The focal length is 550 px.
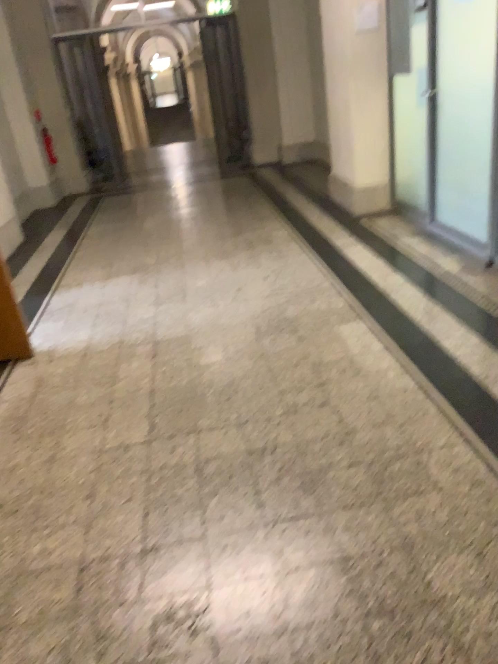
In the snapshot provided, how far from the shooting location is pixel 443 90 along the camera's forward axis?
3.79 meters

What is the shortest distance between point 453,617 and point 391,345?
158 centimetres

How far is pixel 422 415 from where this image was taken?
2.30 meters

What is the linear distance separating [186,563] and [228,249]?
3.35 metres

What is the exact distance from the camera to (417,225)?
4688 mm

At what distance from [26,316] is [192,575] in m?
2.79

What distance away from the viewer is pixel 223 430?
238 cm

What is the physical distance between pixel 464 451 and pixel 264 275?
2.30 metres

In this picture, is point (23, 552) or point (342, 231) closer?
point (23, 552)

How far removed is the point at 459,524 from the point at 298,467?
1.96 feet

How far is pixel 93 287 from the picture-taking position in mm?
4273

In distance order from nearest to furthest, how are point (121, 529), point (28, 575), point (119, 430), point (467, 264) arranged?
point (28, 575)
point (121, 529)
point (119, 430)
point (467, 264)

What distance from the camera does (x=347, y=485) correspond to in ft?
6.47

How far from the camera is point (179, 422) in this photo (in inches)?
97.5

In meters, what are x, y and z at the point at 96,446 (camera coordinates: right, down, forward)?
(-0.66, 0.50, 2.38)

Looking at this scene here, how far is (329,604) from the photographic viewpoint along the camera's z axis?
1547 mm

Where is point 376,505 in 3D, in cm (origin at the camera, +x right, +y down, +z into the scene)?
(42, 59, 186)

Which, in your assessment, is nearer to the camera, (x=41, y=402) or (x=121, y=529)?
(x=121, y=529)

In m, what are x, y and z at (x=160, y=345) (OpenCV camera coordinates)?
(-0.52, 0.09, 3.23)

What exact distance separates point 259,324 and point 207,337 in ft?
1.06

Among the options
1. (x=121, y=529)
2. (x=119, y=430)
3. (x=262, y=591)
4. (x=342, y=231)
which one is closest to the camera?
(x=262, y=591)

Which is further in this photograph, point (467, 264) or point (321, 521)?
point (467, 264)

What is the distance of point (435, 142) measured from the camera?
13.3ft
